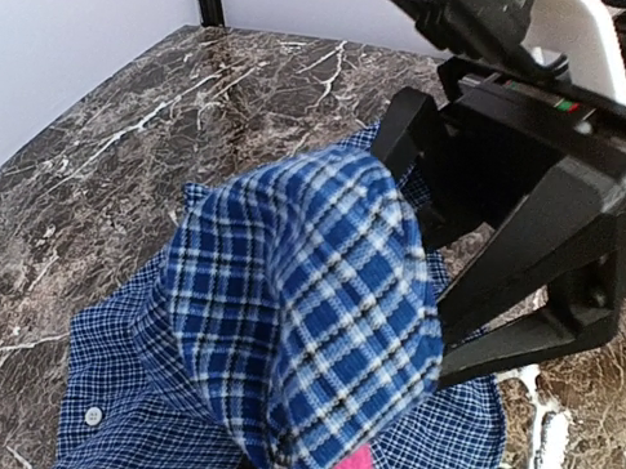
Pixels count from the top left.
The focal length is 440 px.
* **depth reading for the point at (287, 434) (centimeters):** 7.3
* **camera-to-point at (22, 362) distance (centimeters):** 28.0
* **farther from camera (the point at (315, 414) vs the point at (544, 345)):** point at (544, 345)
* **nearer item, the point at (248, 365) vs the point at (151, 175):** point at (248, 365)
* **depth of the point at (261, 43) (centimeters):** 60.5
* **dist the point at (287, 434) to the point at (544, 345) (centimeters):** 8.8
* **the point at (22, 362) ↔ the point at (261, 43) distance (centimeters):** 52.3
